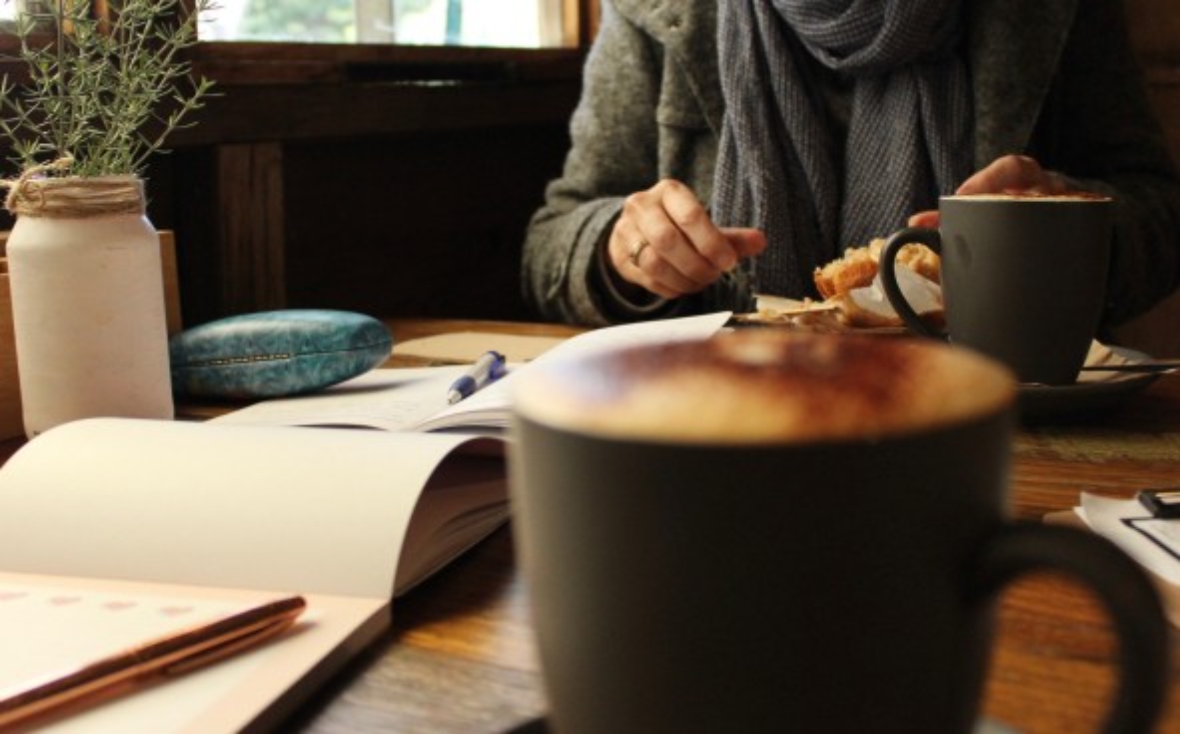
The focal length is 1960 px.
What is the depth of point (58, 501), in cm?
90.7
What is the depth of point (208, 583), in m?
0.866
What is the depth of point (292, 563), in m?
0.861
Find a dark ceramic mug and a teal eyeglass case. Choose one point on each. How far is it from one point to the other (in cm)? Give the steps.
Dark ceramic mug: pixel (1017, 278), depth ≈ 108.0 cm
Teal eyeglass case: pixel (276, 354), depth ≈ 120.0 cm
Offset in the image plane ≈ 43.0 cm
Depth offset = 120.0 - 108.0 = 12.0 cm
Distance = √(offset in the image plane² + depth offset²) = √(43.0² + 12.0²) = 44.6 cm
